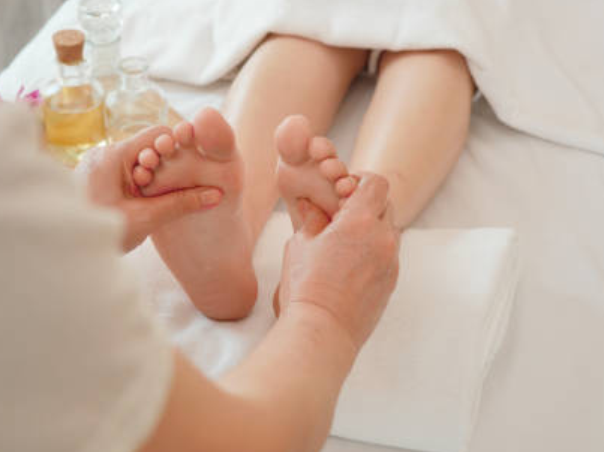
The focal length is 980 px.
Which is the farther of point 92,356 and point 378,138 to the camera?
point 378,138

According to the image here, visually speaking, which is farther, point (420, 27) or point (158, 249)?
point (420, 27)

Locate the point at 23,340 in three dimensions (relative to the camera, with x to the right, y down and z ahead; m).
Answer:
(-0.12, 0.05, 0.44)

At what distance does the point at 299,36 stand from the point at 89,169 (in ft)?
1.46

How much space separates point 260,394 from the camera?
0.70 meters

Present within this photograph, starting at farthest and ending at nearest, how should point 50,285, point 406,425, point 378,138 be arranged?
1. point 378,138
2. point 406,425
3. point 50,285

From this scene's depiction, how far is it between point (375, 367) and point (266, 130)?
1.24ft

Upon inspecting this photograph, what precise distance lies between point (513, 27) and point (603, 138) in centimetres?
21

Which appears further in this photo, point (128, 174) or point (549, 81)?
point (549, 81)

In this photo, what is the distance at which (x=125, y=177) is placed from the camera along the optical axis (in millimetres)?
1053

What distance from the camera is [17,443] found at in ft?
1.49

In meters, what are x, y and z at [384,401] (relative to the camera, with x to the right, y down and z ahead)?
(0.08, 0.18, 1.01)

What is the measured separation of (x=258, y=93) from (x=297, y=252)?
37 cm

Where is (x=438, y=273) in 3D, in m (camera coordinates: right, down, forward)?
(0.15, 0.05, 1.12)

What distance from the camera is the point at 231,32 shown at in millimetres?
1442

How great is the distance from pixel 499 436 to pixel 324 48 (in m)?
0.61

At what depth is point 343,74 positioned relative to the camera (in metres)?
1.41

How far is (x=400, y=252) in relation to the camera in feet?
3.77

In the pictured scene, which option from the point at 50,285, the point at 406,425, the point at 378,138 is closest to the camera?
the point at 50,285

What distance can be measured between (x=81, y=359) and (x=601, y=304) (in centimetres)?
84

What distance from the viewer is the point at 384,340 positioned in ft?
3.45

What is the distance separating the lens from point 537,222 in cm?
126

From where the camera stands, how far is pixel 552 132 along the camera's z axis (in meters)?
1.36
